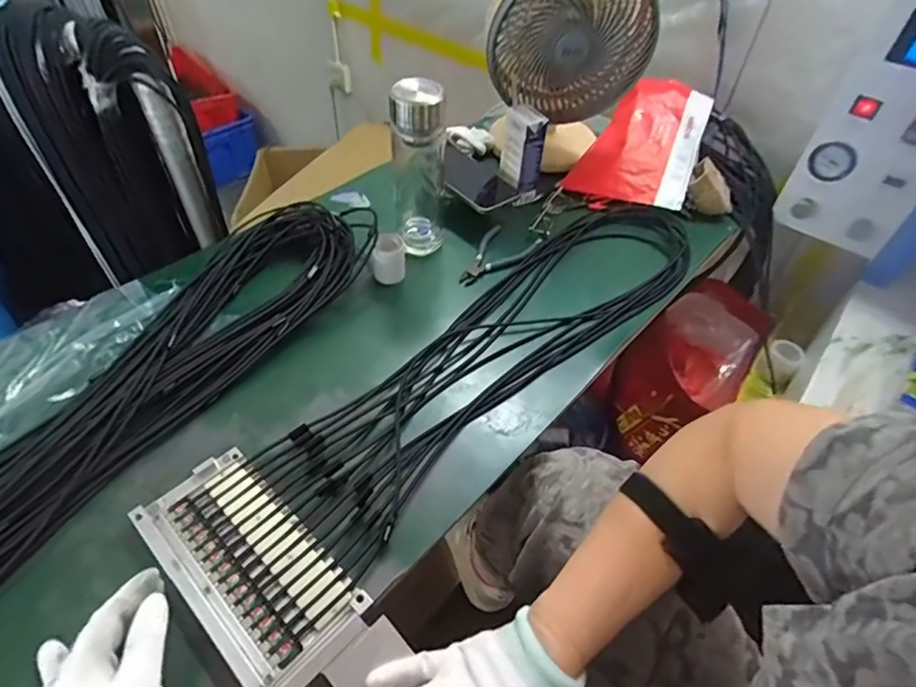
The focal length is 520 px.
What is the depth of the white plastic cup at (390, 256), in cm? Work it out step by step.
Edge pixels: (388, 233), (388, 286)
Actual size ≈ 6.8 cm
Apparent size = 286 − 233 = 53 px
Distance from the camera = focal length × actual size ÷ apparent size = 520 × 6.8 ÷ 53 = 66.7 cm
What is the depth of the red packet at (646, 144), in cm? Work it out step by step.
Edge pixels: (658, 78), (620, 201)
Actual size ≈ 20.1 cm
Apparent size = √((658 − 620)² + (201 − 78)²) = 129 px
Distance from the camera = focal length × actual size ÷ apparent size = 520 × 20.1 ÷ 129 = 81.0 cm
